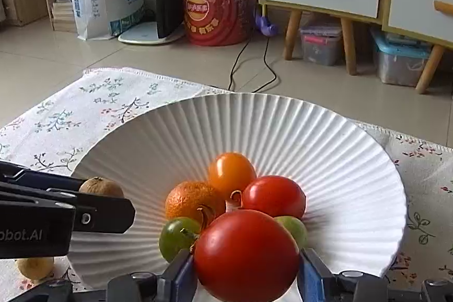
A laser rangefinder at the camera fires one pulse that strikes both the green fruit at 177,235 and the red tomato at 244,254. Does the reflection off the green fruit at 177,235 come back earlier?
(A) yes
(B) no
B
A list sorted from nearest to farthest from the camera puts the red tomato at 244,254 before the green fruit at 177,235. Is that order wrong or correct?
(A) correct
(B) wrong
A
